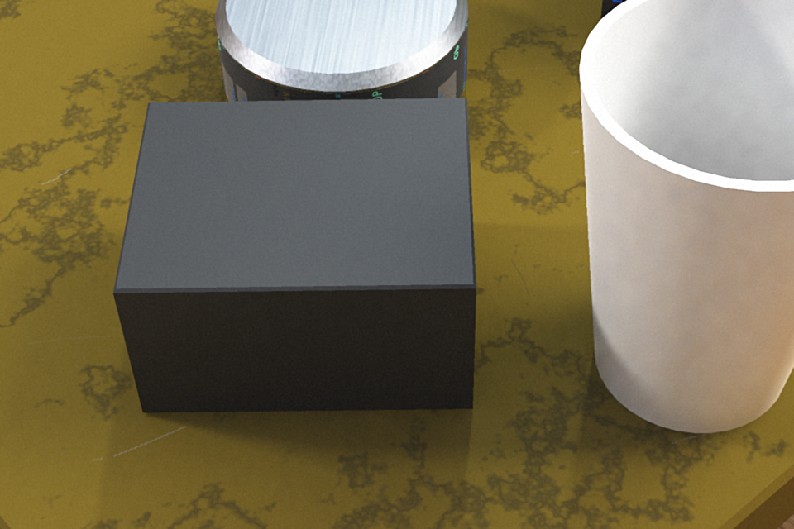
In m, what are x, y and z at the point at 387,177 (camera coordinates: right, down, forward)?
(-0.003, -0.024, 0.393)

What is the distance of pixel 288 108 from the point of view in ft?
1.358

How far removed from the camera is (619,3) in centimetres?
49.9

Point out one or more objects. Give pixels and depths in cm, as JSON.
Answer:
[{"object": "can", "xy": [342, 49], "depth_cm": 46.0}]

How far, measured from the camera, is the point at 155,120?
16.21 inches

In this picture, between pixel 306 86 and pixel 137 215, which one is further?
pixel 306 86

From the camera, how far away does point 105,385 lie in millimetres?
412

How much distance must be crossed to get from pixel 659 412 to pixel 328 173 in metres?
0.112

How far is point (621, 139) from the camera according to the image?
32.4 centimetres

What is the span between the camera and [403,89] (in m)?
0.458

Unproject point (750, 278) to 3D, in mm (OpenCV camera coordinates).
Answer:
(84, 3, 338)

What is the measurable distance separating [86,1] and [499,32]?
15.6 centimetres

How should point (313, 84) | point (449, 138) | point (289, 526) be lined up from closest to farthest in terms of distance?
point (289, 526)
point (449, 138)
point (313, 84)

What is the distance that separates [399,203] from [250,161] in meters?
0.045

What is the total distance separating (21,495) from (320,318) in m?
0.096

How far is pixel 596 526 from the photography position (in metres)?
0.376

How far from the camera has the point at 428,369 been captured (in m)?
0.390

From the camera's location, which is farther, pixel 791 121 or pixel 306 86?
pixel 306 86
